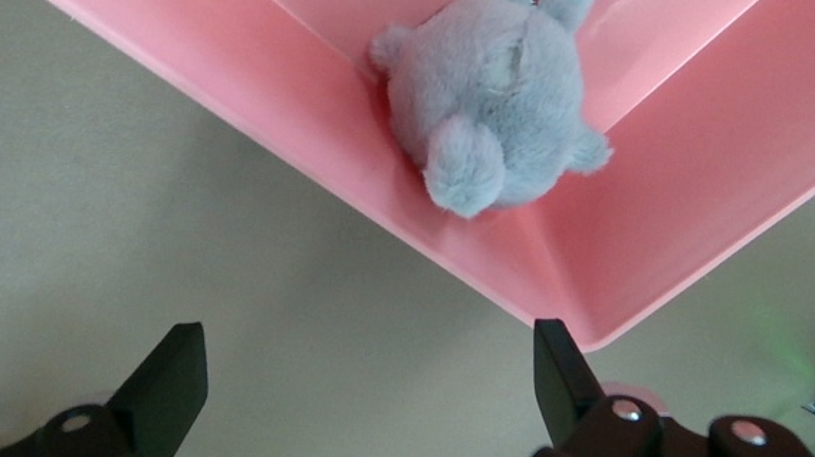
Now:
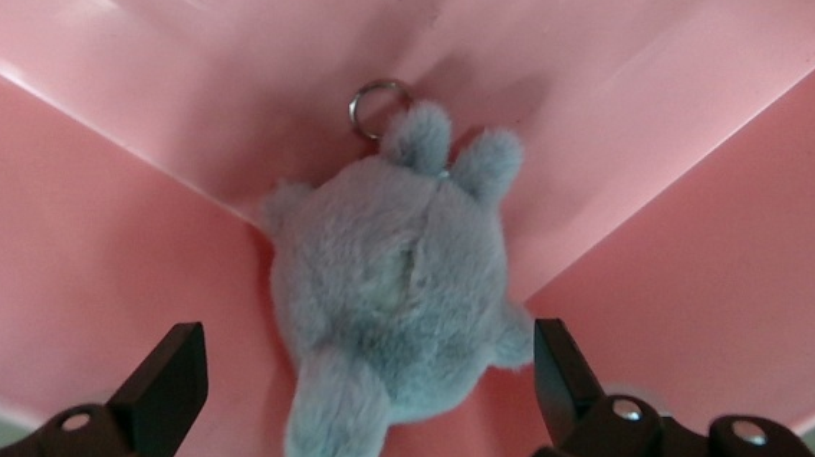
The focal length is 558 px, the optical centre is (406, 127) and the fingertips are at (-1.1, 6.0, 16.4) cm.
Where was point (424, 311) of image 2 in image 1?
[530, 89]
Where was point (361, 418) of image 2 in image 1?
[490, 155]
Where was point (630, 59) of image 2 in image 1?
out of view
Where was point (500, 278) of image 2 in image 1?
[579, 89]
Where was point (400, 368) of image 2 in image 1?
[511, 135]
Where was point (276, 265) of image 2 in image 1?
[396, 78]
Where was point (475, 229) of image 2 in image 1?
[561, 43]
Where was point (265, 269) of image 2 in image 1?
[377, 95]
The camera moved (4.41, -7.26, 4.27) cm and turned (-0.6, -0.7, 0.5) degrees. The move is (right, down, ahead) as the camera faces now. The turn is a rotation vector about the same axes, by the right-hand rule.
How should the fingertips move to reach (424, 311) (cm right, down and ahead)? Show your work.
Same point in image 1: (530, 89)
Lens distortion: small
Without the rotation = (530, 89) rotated by (0.6, 0.7, -0.5) degrees = (537, 82)
Parallax in y = 82 - 311 = -229 px
Pixels from centre = 82 - 127 = -45 px
Depth = (focal length · move down - pixels from centre · move ahead) / parallax = (558 · (-7.26) - (-45) · 4.27) / (-229) = (-4051.08 - (-192.15)) / (-229) = -3858.93 / (-229) = 16.9 cm
Right of the camera = (x - centre x) · depth / focal length = (424 - 406) · 16.9 / 558 = 0.5 cm
Down from the camera = (y - centre y) · depth / focal length = (311 - 127) · 16.9 / 558 = 5.6 cm
Offset = (right, down, depth) - fingertips = (0.5, 5.6, 16.9) - (-1.1, 6.0, 16.4) = (1.6, -0.4, 0.5) cm
Would the fingertips close on that exact spot? maybe
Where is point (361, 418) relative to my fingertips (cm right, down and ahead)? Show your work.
Same point in image 1: (490, 155)
Lens distortion: small
Without the rotation = (490, 155) rotated by (0.6, 0.7, -0.5) degrees = (497, 148)
Parallax in y = 148 - 418 = -270 px
Pixels from centre = 148 - 127 = 21 px
Depth = (focal length · move down - pixels from centre · move ahead) / parallax = (558 · (-7.26) - 21 · 4.27) / (-270) = (-4051.08 - 89.67) / (-270) = -4140.75 / (-270) = 15.3 cm
Right of the camera = (x - centre x) · depth / focal length = (361 - 406) · 15.3 / 558 = -1.2 cm
Down from the camera = (y - centre y) · depth / focal length = (418 - 127) · 15.3 / 558 = 8.0 cm
Offset = (right, down, depth) - fingertips = (-1.2, 8.0, 15.3) - (-1.1, 6.0, 16.4) = (-0.1, 2.0, -1.1) cm
Would the fingertips close on that exact spot? no
